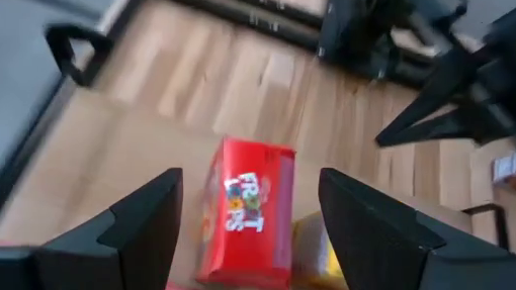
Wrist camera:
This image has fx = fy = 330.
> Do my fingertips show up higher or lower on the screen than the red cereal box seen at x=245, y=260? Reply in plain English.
In the shot, the fingertips appear higher than the red cereal box seen at x=245, y=260.
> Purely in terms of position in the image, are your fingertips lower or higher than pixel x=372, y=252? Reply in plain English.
In the image, the fingertips appear higher than pixel x=372, y=252.
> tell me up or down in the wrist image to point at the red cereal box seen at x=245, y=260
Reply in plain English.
Shift down.
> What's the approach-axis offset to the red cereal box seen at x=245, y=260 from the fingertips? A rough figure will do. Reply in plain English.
About 3 cm along the axis.
